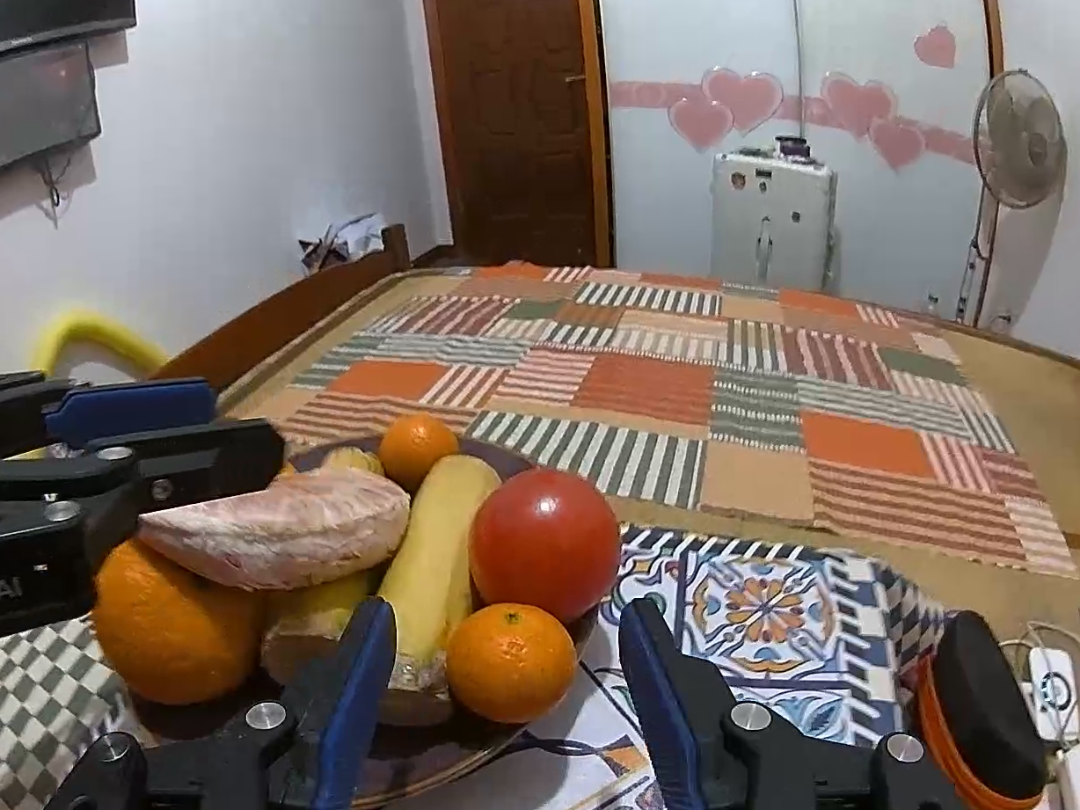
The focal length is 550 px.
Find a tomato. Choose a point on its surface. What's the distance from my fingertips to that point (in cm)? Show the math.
Where the fingertips would meet: at (507, 630), depth: about 12.9 cm
Tomato: at (545, 537), depth: about 15.3 cm
Ahead = object depth - fingertip depth = 15.3 - 12.9 = 2.4 cm
Right of the fingertips: about 1.1 cm
Down from the fingertips: about -2.0 cm
Total distance = sqrt(ahead^2 + right^2 + down^2) = sqrt(2.4^2 + 1.1^2 + (-2.0)^2) = 3.3 cm
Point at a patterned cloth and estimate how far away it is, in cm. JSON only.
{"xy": [814, 411], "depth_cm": 64.0}
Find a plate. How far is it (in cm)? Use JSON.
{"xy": [409, 760], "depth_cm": 14.0}
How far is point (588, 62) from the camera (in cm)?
145.2
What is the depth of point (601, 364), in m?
0.786
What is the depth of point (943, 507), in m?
0.466
